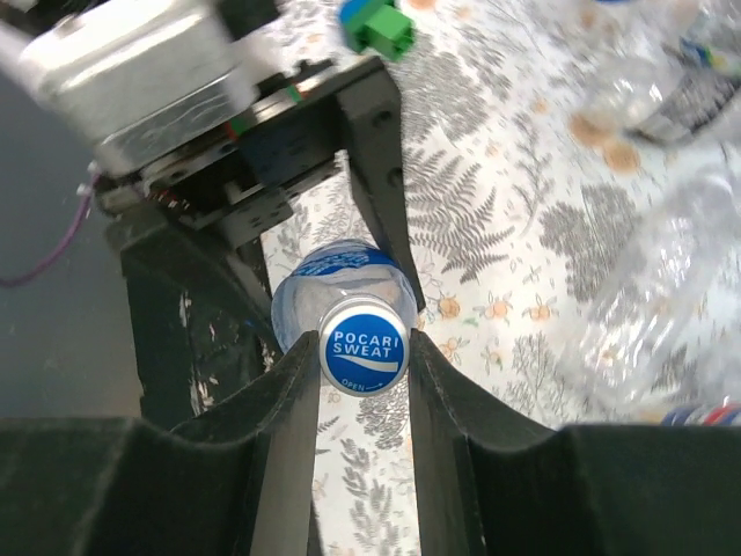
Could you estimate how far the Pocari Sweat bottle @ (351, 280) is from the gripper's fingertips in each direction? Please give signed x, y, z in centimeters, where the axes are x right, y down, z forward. (-0.7, -2.0, 4.2)
